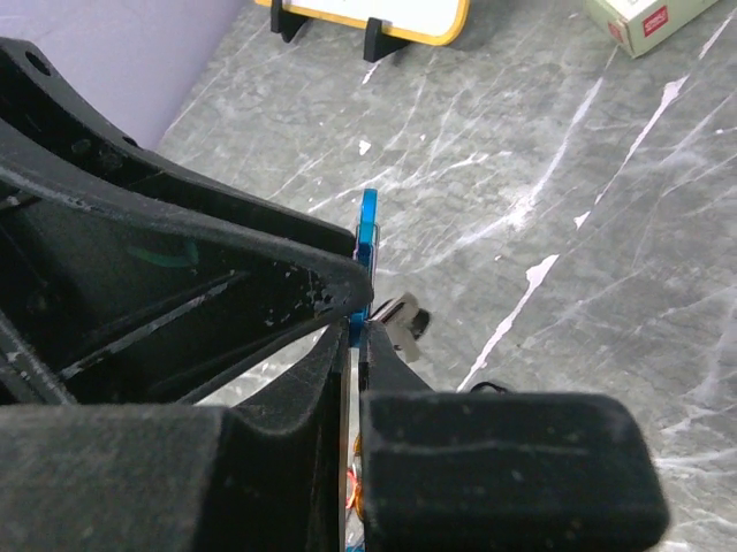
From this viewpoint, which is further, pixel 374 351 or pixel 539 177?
pixel 539 177

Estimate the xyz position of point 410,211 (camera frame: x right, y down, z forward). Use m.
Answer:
(0.023, -0.043, 0.318)

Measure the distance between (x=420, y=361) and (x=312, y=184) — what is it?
0.18 metres

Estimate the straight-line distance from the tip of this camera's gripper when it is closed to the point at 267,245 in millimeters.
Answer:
46

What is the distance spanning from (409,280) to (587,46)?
0.18 m

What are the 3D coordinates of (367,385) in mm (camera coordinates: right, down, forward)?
(-2, 22, 89)

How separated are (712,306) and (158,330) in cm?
22.9

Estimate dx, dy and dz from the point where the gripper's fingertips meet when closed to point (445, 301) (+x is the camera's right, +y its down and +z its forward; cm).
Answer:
(4.5, 0.1, 13.3)

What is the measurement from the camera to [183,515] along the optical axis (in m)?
0.03

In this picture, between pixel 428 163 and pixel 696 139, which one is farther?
pixel 428 163

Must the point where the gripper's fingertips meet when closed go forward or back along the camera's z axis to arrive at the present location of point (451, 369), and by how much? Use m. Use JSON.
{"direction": "forward", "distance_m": 0.118}

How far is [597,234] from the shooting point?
24.4 cm

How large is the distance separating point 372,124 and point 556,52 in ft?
0.47

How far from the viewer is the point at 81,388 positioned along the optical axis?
11.0 cm

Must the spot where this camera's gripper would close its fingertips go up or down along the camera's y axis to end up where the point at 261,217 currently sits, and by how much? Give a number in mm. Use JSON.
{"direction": "up", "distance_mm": 35}

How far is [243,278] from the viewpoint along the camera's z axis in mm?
122

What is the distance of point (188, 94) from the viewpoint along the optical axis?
1.850 ft

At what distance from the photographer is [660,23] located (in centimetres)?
24.0

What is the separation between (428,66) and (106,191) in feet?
0.98

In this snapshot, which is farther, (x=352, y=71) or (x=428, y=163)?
(x=352, y=71)

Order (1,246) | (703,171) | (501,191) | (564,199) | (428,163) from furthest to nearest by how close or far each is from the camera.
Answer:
(428,163) > (501,191) > (564,199) > (703,171) > (1,246)

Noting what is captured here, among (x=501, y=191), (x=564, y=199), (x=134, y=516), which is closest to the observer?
(x=134, y=516)

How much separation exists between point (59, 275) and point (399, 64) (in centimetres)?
32.3

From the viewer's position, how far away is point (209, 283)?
4.73 inches

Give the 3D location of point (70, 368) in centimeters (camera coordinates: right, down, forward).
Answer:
(-7.4, 2.3, 10.8)

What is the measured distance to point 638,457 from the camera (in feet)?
0.10

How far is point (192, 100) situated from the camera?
553 millimetres
